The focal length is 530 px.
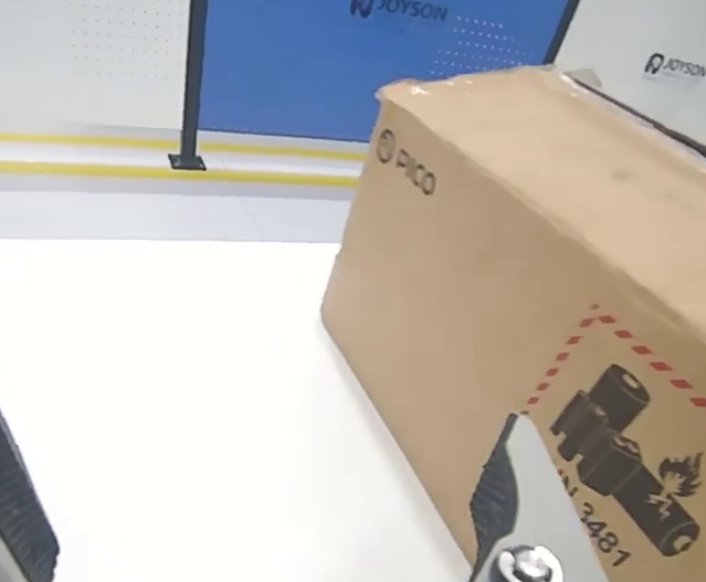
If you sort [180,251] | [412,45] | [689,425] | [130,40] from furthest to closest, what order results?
1. [412,45]
2. [130,40]
3. [180,251]
4. [689,425]

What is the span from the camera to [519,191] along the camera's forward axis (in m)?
0.248

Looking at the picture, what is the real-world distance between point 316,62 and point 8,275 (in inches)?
77.72

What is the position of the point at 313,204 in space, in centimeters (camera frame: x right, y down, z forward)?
(-15.8, -32.9, 215.4)

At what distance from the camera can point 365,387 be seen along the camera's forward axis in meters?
0.358

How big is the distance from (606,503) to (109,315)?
0.314 meters

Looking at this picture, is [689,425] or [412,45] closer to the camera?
[689,425]

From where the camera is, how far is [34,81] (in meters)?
1.752

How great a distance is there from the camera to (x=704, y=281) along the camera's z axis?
21.4 cm

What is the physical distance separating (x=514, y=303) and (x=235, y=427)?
16.3 centimetres

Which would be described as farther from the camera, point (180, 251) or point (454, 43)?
point (454, 43)

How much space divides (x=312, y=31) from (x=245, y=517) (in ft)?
6.940

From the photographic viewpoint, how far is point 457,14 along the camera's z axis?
227.1cm

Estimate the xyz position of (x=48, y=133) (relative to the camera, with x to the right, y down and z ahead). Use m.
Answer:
(-1.095, -0.591, 1.849)

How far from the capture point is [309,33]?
82.29 inches

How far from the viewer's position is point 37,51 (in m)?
1.713

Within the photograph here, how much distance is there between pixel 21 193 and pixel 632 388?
1.931m

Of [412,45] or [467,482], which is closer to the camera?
[467,482]

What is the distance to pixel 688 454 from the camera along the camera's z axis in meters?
0.193

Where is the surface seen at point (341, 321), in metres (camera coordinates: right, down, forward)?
(-0.007, 0.022, 0.374)

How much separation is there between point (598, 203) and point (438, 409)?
0.403ft

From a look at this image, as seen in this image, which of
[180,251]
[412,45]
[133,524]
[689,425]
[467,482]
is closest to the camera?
[689,425]

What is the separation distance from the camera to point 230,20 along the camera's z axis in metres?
1.949
